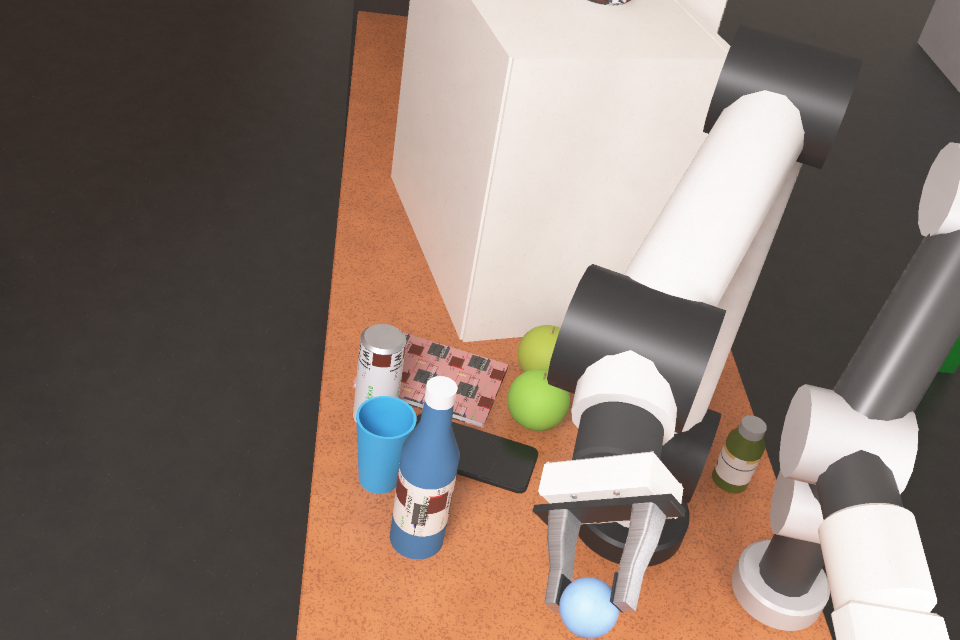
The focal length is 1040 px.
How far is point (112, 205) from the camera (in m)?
2.655
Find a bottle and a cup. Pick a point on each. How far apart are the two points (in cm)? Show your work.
Bottle: at (740, 455), depth: about 124.0 cm
Cup: at (379, 449), depth: about 113.9 cm
Offset in the image plane: about 41.9 cm
Depth offset = 124.0 - 113.9 = 10.1 cm
Distance = sqrt(offset in the image plane^2 + depth offset^2) = sqrt(41.9^2 + 10.1^2) = 43.1 cm
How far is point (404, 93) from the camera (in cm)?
159.6
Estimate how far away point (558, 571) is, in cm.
72.1
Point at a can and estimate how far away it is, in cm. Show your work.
Position in the image: (379, 363)
Opposite edges: (357, 372), (401, 376)
Size in the image = sqrt((401 - 357)^2 + (376 - 372)^2) = 44 px
Physical size: about 5.2 cm
Distance = focal length * physical size / size in the image = 1040 * 5.2 / 44 = 122.9 cm
